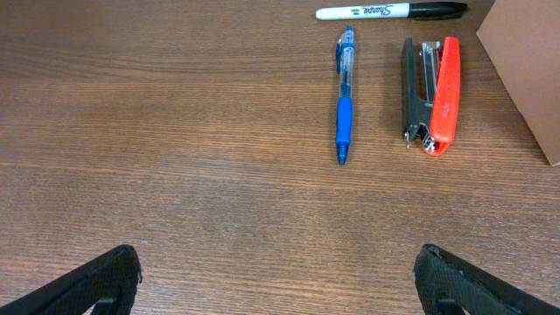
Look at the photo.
Which horizontal direction in the camera image points from the orange-and-black stapler seen at (430, 114) toward the blue pen seen at (345, 46): left or right? Answer: left
Measuring each object's horizontal distance from the right edge of the image, which is closer, the orange-and-black stapler seen at (430, 114) or the blue pen seen at (345, 46)? Answer: the orange-and-black stapler
